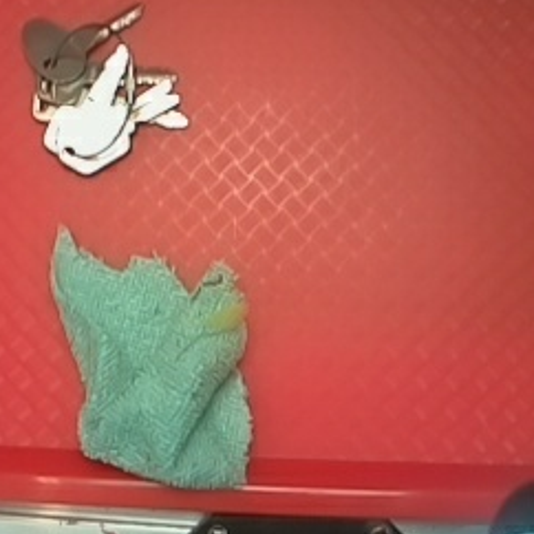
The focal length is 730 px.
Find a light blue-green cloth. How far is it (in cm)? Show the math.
Location: (157, 362)
Opposite edges: (147, 259), (158, 481)
Apparent size = √((158 - 147)² + (481 - 259)²) = 222 px
Real size ≈ 8.1 cm
Depth = focal length · real size / apparent size = 730 · 8.1 / 222 = 26.6 cm
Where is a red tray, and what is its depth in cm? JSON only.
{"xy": [464, 12], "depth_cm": 28.8}
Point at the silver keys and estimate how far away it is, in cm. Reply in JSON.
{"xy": [95, 100], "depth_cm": 28.6}
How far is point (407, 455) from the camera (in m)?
0.272
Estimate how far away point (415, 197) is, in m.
0.281
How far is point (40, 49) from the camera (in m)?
0.288
